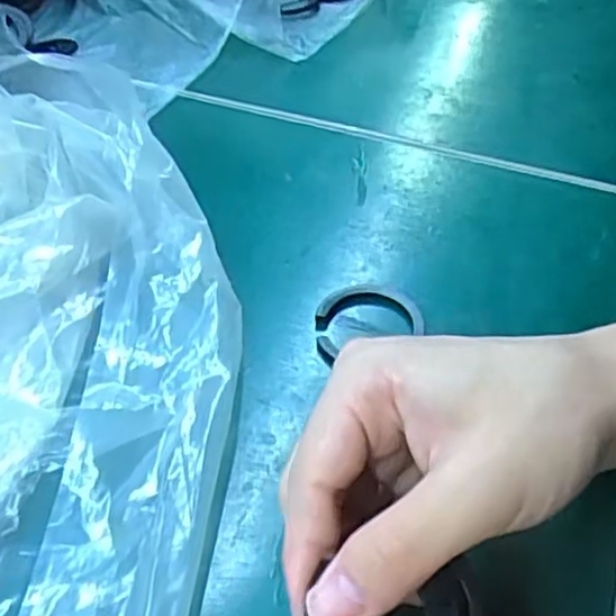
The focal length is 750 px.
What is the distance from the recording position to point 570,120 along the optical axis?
0.47 metres

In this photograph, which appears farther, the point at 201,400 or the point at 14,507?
the point at 201,400

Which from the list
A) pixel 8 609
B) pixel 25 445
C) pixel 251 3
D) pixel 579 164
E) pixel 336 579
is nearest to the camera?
pixel 336 579

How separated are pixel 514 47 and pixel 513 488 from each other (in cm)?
41.6

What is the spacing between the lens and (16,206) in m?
0.36

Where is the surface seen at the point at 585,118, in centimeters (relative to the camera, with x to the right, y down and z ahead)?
(17.7, -12.1, 47.3)

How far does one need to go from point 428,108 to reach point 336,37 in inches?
3.61

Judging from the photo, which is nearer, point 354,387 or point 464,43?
point 354,387

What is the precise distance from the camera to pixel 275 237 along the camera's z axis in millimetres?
391

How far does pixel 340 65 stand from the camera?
1.657 ft

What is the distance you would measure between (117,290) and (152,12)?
28.4 centimetres

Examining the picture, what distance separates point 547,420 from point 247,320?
0.17 metres

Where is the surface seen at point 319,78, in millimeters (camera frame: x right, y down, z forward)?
(8, -149, 490)

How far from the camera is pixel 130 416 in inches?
11.63

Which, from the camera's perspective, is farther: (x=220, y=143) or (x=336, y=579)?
(x=220, y=143)

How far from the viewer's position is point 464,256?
38.4cm

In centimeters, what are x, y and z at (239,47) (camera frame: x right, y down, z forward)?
(-4.5, -17.7, 51.8)

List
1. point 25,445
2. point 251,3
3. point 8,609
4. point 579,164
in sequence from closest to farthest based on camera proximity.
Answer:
point 8,609
point 25,445
point 579,164
point 251,3

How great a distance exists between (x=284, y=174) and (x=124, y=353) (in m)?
0.16

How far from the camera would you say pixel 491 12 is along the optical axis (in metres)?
0.56

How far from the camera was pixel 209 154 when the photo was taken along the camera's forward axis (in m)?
0.43

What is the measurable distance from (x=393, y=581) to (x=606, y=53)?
0.46m

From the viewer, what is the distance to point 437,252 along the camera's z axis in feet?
1.27
